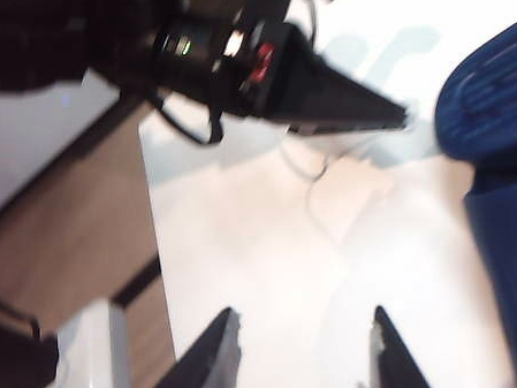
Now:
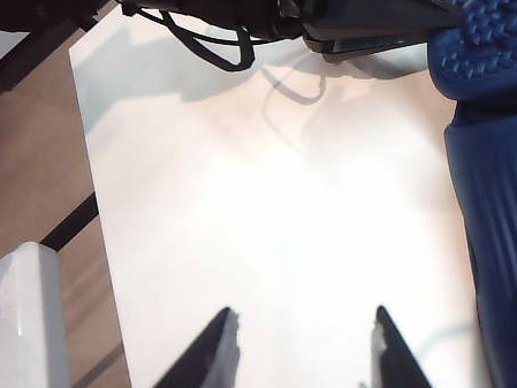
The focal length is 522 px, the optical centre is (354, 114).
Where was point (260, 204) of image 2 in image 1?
[306, 263]
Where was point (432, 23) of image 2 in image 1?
moved
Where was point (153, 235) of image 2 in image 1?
[210, 294]
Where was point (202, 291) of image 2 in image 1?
[253, 347]
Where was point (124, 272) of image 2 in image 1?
[184, 329]
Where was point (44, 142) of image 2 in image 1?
[112, 207]
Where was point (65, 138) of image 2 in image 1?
[131, 203]
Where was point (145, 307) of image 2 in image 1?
hidden
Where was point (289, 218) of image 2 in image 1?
[332, 275]
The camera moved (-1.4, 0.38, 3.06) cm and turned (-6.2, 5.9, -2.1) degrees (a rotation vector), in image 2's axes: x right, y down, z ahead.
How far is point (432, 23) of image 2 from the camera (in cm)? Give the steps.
Match in image 1: it moved, so can't triangulate
Depth by eye: about 26.8 cm
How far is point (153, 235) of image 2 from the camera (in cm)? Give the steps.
Match in image 1: (210, 294)
Lens distortion: small
Corrected for the turn = (210, 294) rotated by (6.2, -5.9, 2.1) degrees = (150, 232)
Parallax in x = 150 - 153 = -3 px, too small to triangulate
Depth by eye: about 38.4 cm
